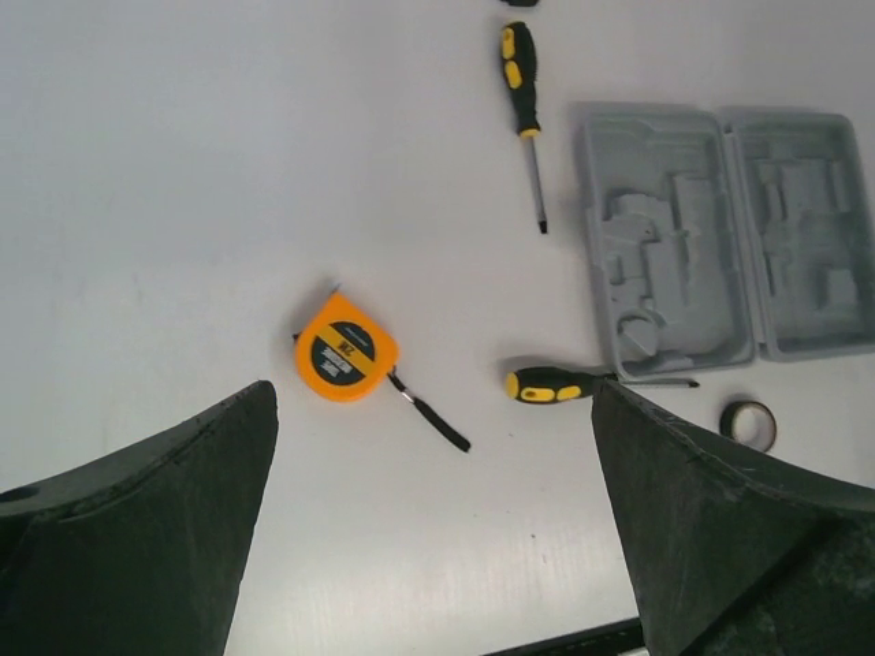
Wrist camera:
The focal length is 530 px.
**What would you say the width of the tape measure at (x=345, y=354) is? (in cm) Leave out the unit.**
5.6

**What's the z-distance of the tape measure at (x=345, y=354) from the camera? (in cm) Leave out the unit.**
33.3

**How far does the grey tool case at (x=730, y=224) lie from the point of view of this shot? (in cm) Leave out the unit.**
41.0

